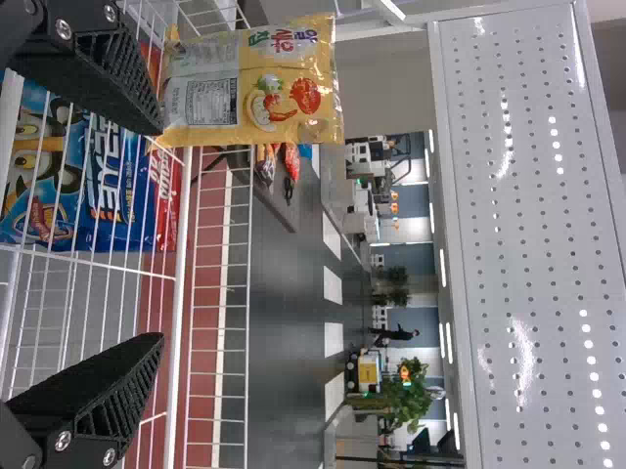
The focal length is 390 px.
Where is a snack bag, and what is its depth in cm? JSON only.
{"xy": [259, 85], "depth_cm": 44.7}
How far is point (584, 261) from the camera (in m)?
0.41
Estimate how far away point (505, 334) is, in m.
0.41
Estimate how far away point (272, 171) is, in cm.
135.1
